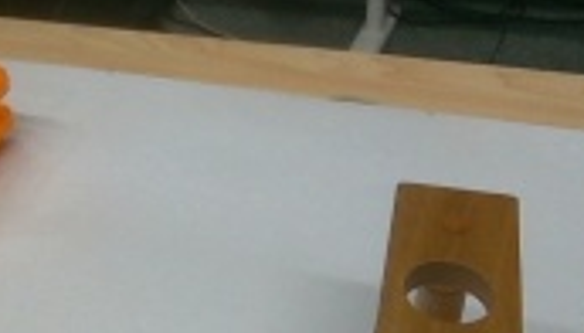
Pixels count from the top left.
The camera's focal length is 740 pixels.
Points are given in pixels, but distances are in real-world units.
Pixel (127,283) and pixel (449,293) sit about 5.9in from each other.
Between pixel (127,283) and pixel (449,293), the one lying at greater depth is pixel (127,283).
Looking through the camera, pixel (388,8) is about 76.9in away.
From the viewpoint of this photo, pixel (375,154) is 15.7in away.
When pixel (473,86) and pixel (483,28) are compared by camera distance, the farther is pixel (483,28).
